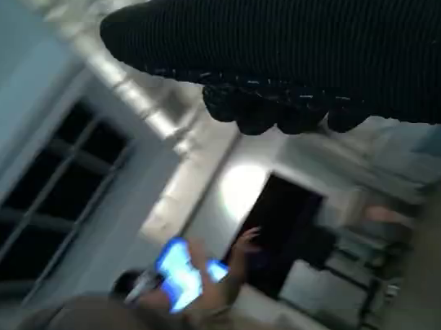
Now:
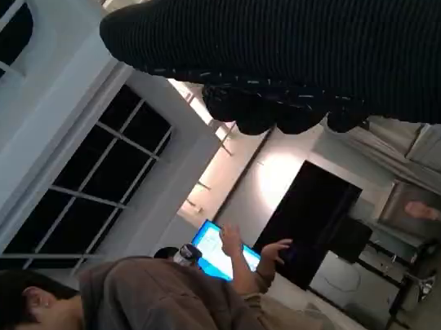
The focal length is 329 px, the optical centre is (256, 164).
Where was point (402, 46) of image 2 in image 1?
on the gripper
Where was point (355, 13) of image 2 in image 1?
on the gripper
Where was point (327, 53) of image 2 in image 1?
on the gripper
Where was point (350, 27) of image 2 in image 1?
on the gripper
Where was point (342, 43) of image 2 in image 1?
on the gripper
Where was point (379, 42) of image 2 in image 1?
on the gripper
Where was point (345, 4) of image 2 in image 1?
on the gripper
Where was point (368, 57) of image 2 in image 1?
on the gripper
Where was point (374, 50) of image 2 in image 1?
on the gripper
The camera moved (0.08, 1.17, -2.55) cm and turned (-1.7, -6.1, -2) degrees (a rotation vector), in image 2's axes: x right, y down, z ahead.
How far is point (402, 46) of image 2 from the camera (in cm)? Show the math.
Match in image 1: it moves with the camera, so can't triangulate
Depth by eye ≈ 5.8 cm
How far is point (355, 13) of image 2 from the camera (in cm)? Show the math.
Match in image 1: it moves with the camera, so can't triangulate
Depth by eye ≈ 6.0 cm
